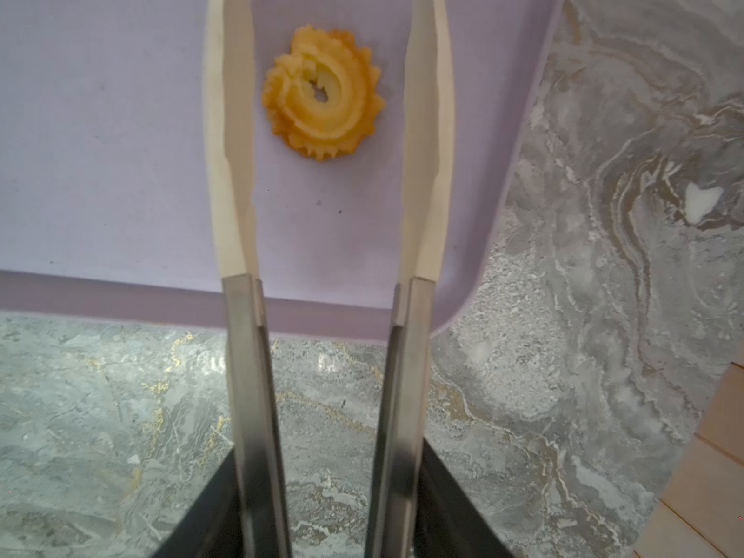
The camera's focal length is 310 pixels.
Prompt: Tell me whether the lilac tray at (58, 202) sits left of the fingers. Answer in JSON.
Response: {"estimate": true}

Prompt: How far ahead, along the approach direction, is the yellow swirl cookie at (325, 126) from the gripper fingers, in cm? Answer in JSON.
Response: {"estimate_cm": 6.2}

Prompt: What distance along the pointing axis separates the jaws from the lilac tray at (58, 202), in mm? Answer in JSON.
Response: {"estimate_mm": 52}

